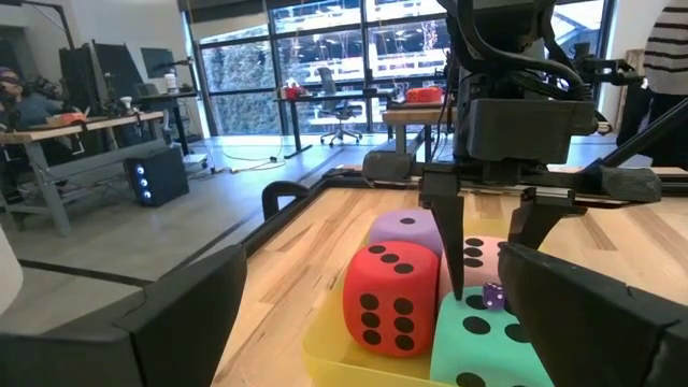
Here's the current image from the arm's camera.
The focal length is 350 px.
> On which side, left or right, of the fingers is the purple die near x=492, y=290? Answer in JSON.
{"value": "right"}
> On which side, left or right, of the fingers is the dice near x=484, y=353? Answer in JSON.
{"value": "right"}
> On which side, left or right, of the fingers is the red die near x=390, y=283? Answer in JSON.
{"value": "right"}
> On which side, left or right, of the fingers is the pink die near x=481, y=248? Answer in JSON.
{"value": "right"}
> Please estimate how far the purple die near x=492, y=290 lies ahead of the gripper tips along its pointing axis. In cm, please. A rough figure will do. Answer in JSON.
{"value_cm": 11}
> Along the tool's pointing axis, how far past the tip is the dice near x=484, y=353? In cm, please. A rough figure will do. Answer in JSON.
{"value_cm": 7}
